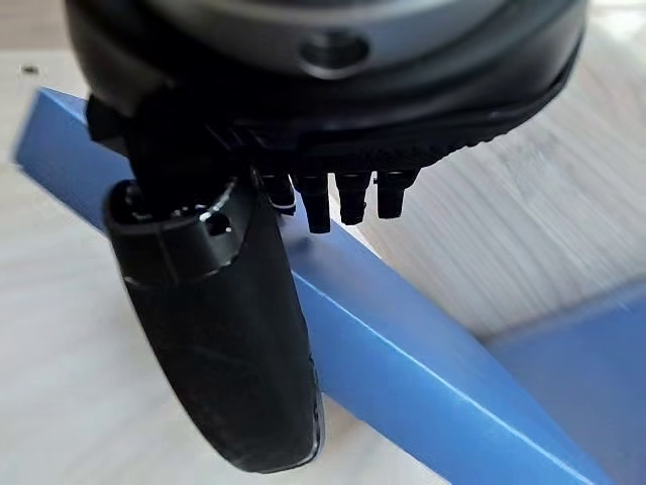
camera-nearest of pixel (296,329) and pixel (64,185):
Pixel (296,329)
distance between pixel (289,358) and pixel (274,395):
1.0 cm
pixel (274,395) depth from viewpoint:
7.1 cm
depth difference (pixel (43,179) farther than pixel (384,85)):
6.1 cm
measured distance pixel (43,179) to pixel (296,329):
10.7 cm
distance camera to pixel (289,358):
7.0 cm
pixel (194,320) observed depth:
5.8 cm
